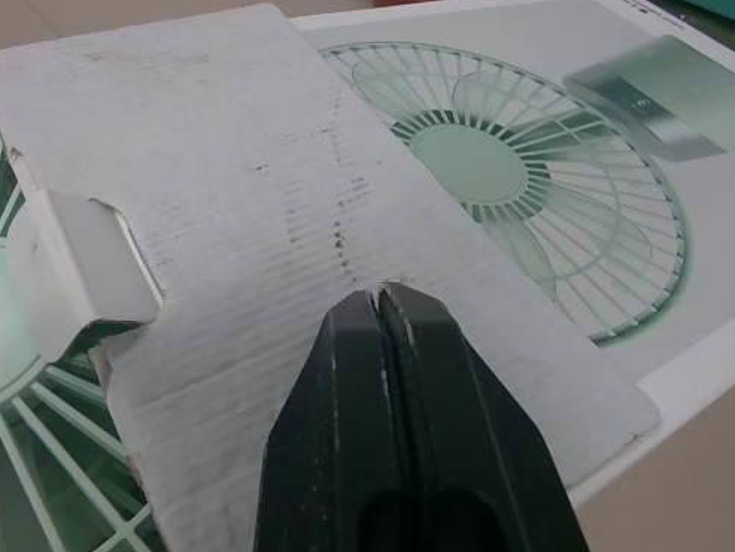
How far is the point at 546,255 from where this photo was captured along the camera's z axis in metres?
0.13

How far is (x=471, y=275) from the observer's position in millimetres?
119

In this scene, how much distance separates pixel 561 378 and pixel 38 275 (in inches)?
3.69

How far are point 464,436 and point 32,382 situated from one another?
0.246ft

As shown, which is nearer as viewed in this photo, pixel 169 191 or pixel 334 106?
pixel 169 191

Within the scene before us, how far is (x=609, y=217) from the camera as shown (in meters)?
0.15

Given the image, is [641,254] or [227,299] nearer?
[227,299]

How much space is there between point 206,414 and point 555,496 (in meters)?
0.05

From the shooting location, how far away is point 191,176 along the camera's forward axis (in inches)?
4.70

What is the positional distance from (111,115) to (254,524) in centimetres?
9.4

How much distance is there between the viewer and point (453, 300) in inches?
4.56

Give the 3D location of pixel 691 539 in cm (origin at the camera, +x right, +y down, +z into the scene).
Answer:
(9.8, 8.0, 18.7)

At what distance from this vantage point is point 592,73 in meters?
0.19

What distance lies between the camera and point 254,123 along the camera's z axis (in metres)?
0.13

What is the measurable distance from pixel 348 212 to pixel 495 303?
0.04 metres

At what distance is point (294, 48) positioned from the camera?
6.17 inches

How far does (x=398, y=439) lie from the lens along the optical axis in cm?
6.6

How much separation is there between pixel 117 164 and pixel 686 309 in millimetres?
125

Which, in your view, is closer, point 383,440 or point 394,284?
point 383,440

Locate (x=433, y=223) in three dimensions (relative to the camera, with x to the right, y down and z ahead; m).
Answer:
(0.014, -0.011, 0.129)

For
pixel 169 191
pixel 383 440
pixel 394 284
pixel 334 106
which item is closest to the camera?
pixel 383 440

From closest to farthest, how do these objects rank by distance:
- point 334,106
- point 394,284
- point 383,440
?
1. point 383,440
2. point 394,284
3. point 334,106

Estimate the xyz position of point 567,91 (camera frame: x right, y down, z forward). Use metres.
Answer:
(0.061, -0.056, 0.181)
